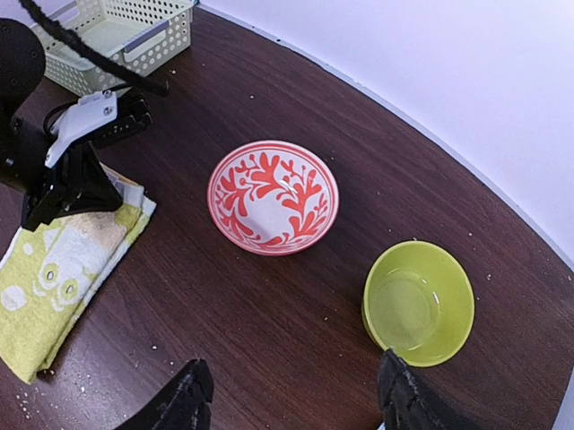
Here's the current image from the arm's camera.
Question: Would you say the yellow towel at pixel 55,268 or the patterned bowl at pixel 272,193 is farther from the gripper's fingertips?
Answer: The yellow towel

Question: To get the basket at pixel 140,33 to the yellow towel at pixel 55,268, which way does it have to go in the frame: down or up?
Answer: Down

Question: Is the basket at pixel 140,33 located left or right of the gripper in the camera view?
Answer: Left

